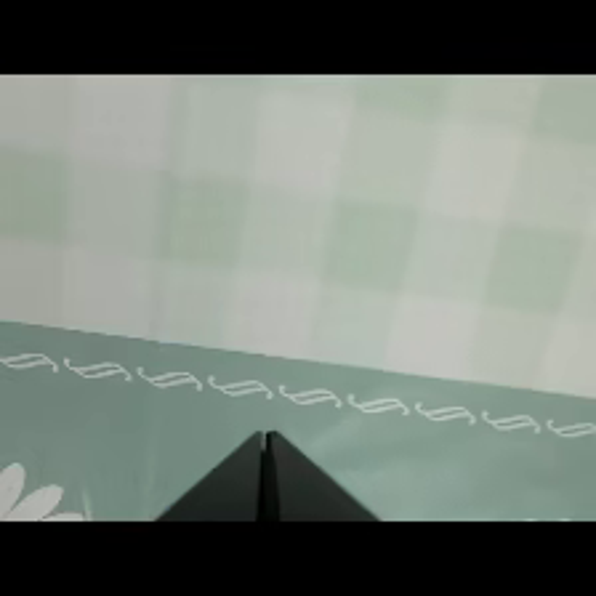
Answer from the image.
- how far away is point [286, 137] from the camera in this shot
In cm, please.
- About 28cm from the camera.
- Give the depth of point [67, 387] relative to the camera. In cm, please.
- Approximately 32cm.
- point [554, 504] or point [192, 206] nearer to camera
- Point [192, 206] is closest.
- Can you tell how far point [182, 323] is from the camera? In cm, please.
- 31cm or so.
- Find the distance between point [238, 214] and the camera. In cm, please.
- I'd estimate 29cm.
